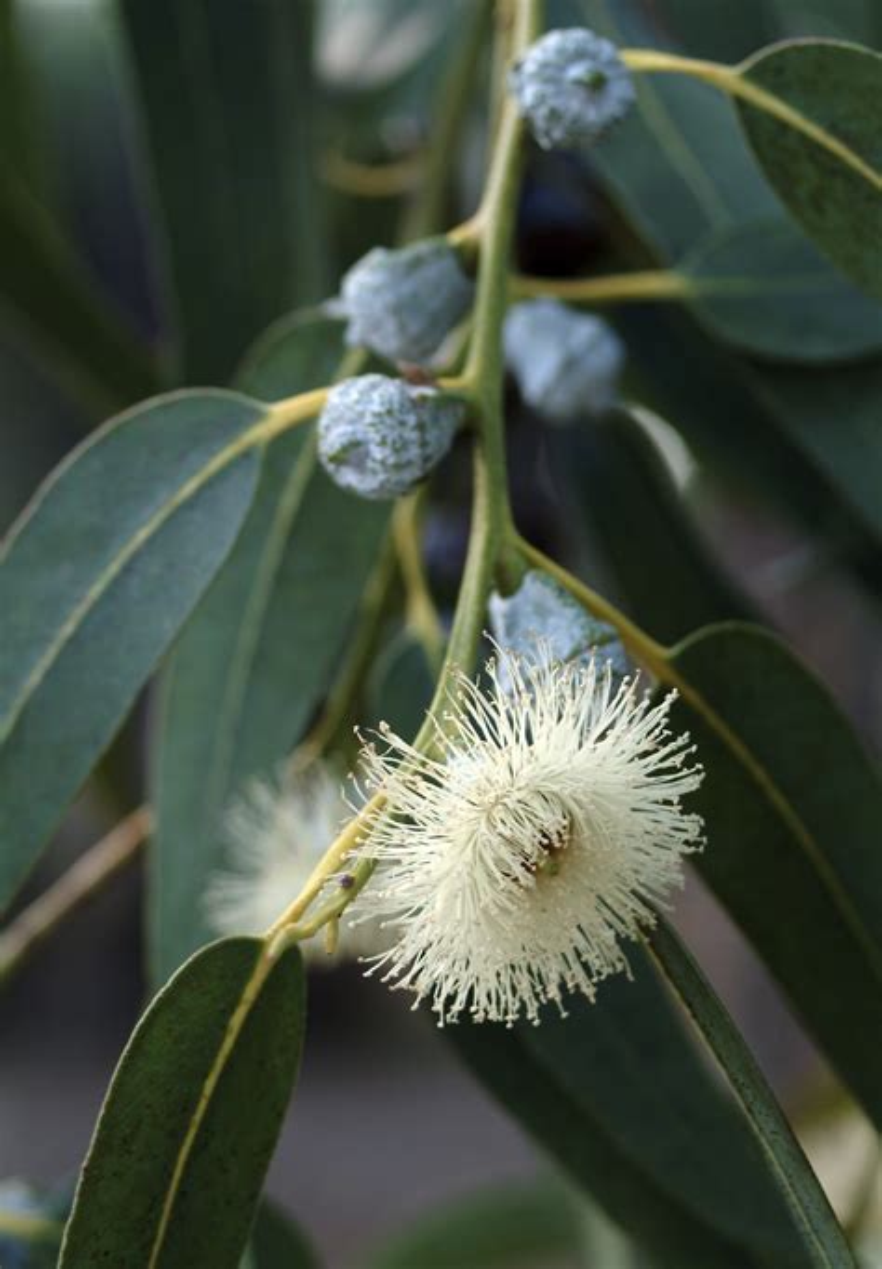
Q: What depth would a depth sensor at the camera report for the spot at pixel (90, 592), in m?
A: 0.341
Q: which one closer to camera, the green leaf at (257, 644) or the spot at pixel (4, 242)?
A: green leaf at (257, 644)
Q: What's the z-distance of the spot at pixel (655, 114) from the camera, in m?
A: 0.412
Q: Work out how far the fluffy flower at (531, 840) is from the camera's viewpoint. Measure in m.
A: 0.301
